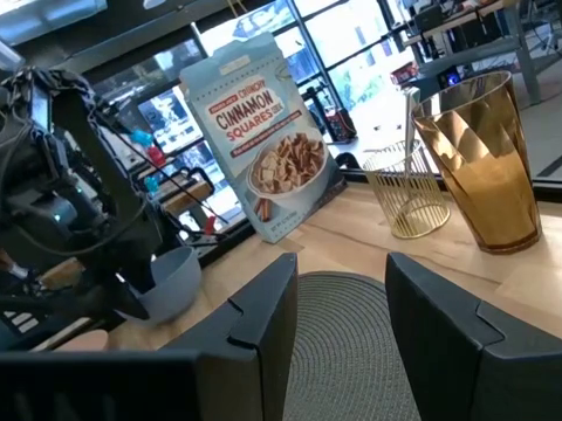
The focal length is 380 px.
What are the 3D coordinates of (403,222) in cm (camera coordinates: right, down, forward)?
(15.7, 1.6, 47.5)

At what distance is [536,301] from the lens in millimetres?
286

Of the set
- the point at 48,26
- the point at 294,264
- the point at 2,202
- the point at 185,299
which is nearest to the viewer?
the point at 294,264

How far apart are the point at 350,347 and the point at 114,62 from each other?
4.097 meters

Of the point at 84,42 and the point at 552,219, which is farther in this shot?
the point at 84,42

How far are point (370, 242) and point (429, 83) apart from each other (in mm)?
2821

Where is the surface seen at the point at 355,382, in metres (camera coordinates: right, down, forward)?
(0.061, 0.141, 0.305)

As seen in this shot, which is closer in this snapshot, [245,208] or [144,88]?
[245,208]

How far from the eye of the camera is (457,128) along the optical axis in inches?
12.30

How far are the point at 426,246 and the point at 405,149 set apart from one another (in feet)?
0.383

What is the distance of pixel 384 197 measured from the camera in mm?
481

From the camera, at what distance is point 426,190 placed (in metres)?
0.465

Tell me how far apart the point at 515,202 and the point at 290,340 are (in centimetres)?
31.9

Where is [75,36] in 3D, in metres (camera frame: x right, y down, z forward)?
(-1.886, -1.608, 3.659)

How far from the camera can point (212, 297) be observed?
60.4 cm

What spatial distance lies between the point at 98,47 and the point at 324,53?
2.177 metres

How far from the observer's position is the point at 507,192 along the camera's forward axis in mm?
323

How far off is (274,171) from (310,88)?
11.600ft

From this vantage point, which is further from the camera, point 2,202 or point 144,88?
point 144,88

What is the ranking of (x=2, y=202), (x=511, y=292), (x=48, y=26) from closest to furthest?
(x=511, y=292) → (x=2, y=202) → (x=48, y=26)

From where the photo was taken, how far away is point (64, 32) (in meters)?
3.634

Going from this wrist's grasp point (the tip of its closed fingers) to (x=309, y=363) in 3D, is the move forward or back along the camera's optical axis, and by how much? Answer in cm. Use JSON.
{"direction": "forward", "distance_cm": 24.3}

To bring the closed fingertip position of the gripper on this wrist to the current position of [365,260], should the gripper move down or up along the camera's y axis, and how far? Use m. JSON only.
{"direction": "down", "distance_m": 0.044}

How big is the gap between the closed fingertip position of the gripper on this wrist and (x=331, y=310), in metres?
0.315

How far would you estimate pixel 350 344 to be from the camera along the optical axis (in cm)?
34.6

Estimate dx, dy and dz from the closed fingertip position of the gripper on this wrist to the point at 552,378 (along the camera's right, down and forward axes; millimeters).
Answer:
(12, 2, -66)

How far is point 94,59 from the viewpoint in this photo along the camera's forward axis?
372.0 cm
